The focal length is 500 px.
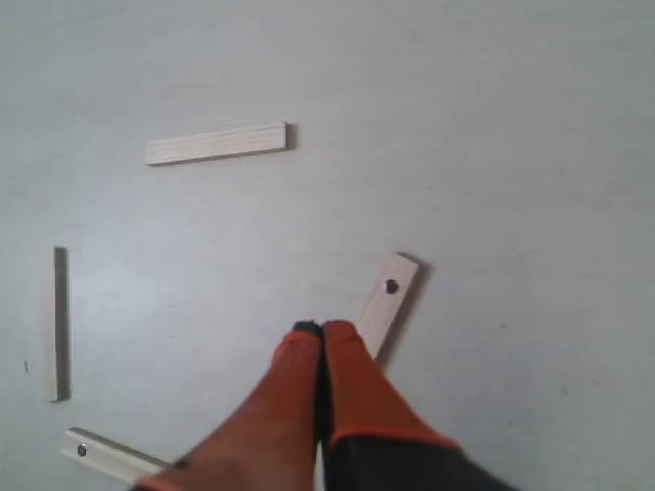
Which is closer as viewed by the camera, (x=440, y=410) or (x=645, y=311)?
(x=645, y=311)

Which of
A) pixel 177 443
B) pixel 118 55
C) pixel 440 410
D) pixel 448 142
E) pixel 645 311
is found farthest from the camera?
pixel 118 55

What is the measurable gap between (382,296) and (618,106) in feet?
0.505

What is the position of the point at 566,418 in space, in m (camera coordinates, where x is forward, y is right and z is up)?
(0.241, 0.114, -0.092)

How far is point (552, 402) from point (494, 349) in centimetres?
3.4

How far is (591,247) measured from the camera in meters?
0.249

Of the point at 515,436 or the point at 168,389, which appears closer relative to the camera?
the point at 515,436

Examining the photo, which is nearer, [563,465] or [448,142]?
[563,465]

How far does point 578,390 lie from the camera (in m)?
0.241

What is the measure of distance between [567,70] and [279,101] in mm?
169

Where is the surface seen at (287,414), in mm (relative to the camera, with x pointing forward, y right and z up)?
(77, -6, -29)

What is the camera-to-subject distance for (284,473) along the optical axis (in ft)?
0.201

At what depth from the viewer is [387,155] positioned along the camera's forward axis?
29.6 cm

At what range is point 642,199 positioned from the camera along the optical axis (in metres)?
0.244

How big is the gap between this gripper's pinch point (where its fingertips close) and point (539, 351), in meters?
0.170

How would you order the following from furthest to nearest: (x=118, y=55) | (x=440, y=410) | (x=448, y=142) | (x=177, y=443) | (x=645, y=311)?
(x=118, y=55) > (x=177, y=443) > (x=448, y=142) > (x=440, y=410) > (x=645, y=311)

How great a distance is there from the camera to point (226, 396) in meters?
0.308

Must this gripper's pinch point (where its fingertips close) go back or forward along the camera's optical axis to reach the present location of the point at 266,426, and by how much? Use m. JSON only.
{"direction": "back", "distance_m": 0.046}

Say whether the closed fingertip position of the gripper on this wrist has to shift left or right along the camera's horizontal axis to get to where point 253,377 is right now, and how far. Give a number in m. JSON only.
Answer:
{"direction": "left", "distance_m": 0.043}

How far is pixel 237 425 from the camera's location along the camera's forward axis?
74 mm

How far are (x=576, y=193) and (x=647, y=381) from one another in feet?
0.302

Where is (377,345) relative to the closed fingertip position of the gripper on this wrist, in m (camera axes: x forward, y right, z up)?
(0.159, 0.029, -0.035)

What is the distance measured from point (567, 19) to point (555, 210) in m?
0.103

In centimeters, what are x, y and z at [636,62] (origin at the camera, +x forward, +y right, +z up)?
(25.5, 15.5, 8.1)

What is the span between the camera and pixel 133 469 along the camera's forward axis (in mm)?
322

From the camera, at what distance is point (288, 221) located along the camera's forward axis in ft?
1.024

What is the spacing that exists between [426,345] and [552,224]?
9.0cm
